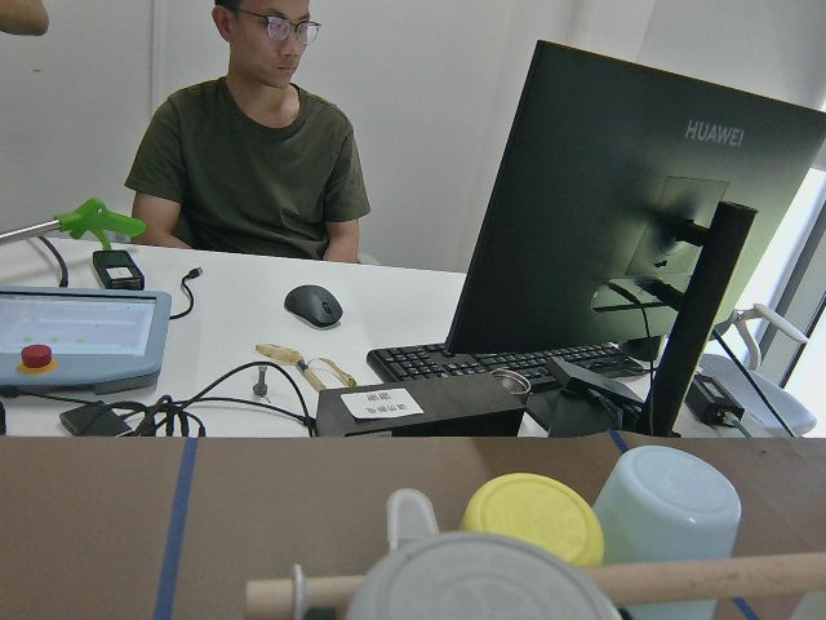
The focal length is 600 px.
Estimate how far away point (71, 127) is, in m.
2.05
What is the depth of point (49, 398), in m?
0.65
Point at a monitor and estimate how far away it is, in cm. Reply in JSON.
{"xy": [624, 151], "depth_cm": 59.5}
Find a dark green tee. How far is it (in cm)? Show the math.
Pixel: (256, 187)
Edges: (136, 155), (362, 180)
Apparent span = √((362 − 136)² + (180 − 155)²) = 227 px
Physical span ≈ 48.8 cm
Depth = focal length × physical span ÷ apparent span = 600 × 48.8 ÷ 227 = 129.0 cm
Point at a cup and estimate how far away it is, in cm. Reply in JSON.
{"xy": [666, 506], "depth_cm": 26.6}
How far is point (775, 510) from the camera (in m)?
0.54
